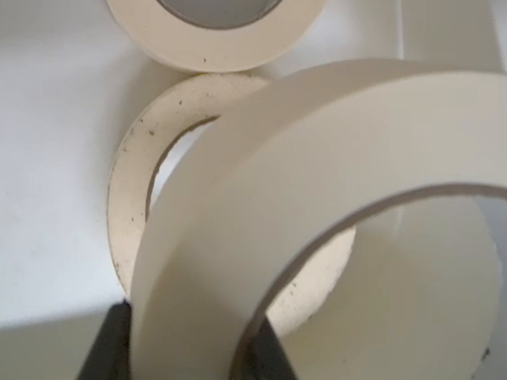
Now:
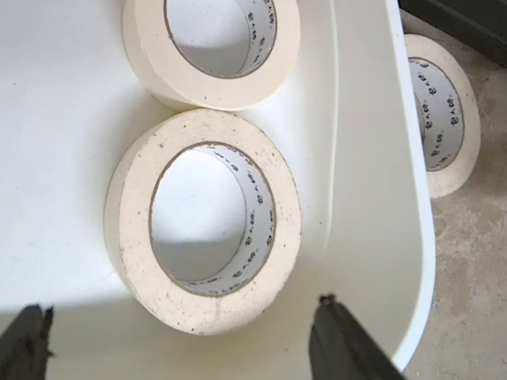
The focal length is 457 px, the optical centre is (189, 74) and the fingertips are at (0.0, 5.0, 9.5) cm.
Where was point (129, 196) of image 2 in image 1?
[118, 201]
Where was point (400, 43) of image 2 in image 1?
out of view
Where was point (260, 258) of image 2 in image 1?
[301, 253]
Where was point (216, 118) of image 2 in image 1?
[223, 85]
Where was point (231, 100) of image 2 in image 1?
[242, 56]
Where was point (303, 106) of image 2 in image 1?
[357, 37]
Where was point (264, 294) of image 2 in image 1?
[310, 297]
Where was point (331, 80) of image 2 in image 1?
out of view
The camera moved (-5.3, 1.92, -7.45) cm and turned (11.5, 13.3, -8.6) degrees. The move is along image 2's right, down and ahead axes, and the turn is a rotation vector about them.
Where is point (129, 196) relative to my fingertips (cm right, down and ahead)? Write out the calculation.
Same point in image 1: (118, 201)
Lens distortion: small
Corrected for the turn = (118, 201) rotated by (-11.5, -13.3, 8.6) degrees = (-37, 298)
Parallax in x = -37 - 129 = -166 px
Pixels from centre = -37 - 189 = -226 px
Depth = (focal length * move right - pixels from centre * move ahead) / parallax = (457 * (-5.3) - (-226) * (-7.45)) / (-166) = (-2422.1 - 1683.7) / (-166) = -4105.8 / (-166) = 24.7 cm
Right of the camera ≈ -3.2 cm
Down from the camera ≈ 6.2 cm
Offset = (right, down, depth) - fingertips = (-3.2, 6.2, 24.7) - (0.0, 5.0, 9.5) = (-3.2, 1.2, 15.2) cm
Between the fingers? no
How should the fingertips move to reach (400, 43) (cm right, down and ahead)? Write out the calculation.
Same point in image 1: out of view, so can't triangulate
Depth by eye ≈ 27.1 cm
Right of the camera ≈ 12.6 cm
Down from the camera ≈ -1.7 cm
Offset = (right, down, depth) - fingertips = (12.6, -1.7, 27.1) - (0.0, 5.0, 9.5) = (12.6, -6.7, 17.6) cm
Between the fingers? no
